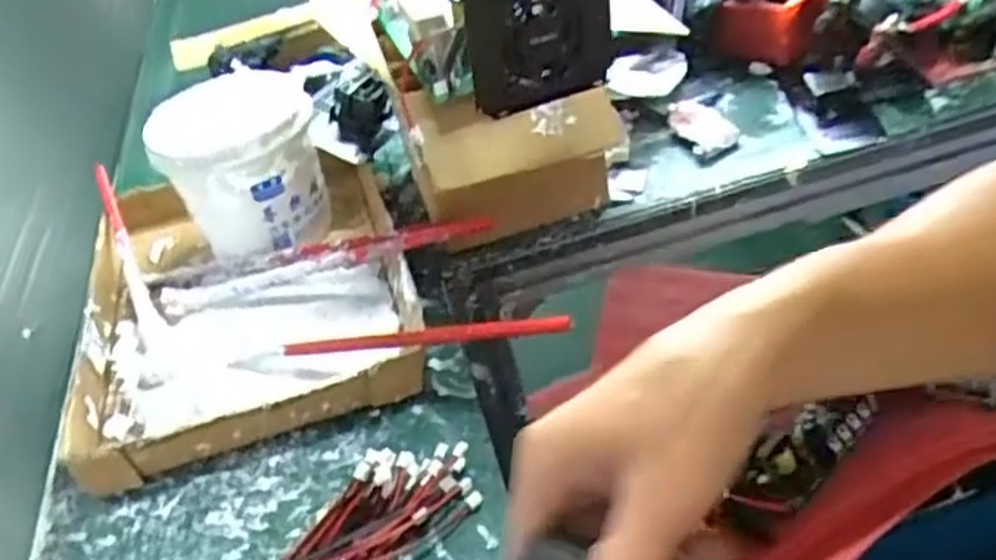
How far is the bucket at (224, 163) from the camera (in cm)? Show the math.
Endpoints: (218, 76), (260, 254)
True size ≈ 15.1 cm
Apparent size = sqrt((260 - 218)^2 + (254 - 76)^2) = 183 px
Focal length ≈ 840 px
Distance = focal length * true size / apparent size = 840 * 15.1 / 183 = 69.3 cm
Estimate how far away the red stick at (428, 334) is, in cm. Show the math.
Endpoints: (282, 348), (572, 323)
True size ≈ 19.0 cm
Apparent size = sqrt((572 - 282)^2 + (348 - 323)^2) = 291 px
Distance = focal length * true size / apparent size = 840 * 19.0 / 291 = 54.8 cm
